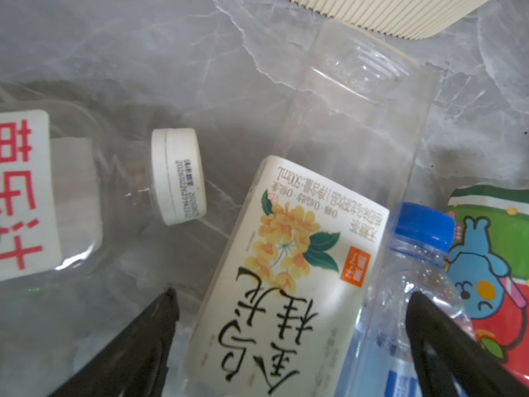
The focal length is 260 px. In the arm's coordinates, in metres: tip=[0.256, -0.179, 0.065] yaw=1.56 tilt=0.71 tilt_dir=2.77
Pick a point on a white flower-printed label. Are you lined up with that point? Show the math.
White flower-printed label: pixel (298, 238)
Going straight down, the gripper lands at: (288, 306)
Error right in the picture ≈ 0.004 m
Error up in the picture ≈ 0.023 m
Picture right, in the arm's axes = (cos(yaw), sin(yaw)) = (cos(1.56), sin(1.56)) = (0.011, 1.000)
Picture up, in the arm's axes = (-sin(yaw), cos(yaw)) = (-1.000, 0.011)
Move = error right × picture right + error up × picture up = 0.004 × (0.011, 1.000) + 0.023 × (-1.000, 0.011) = (-0.023, 0.004) m
New position = tip + move = (0.256, -0.179) + (-0.023, 0.004) = (0.233, -0.175) m
Length of the move = √((-0.023)² + 0.004²) = 0.023 m
Lined up (within 0.02 m)? 0.023 ≥ 0.02, so no
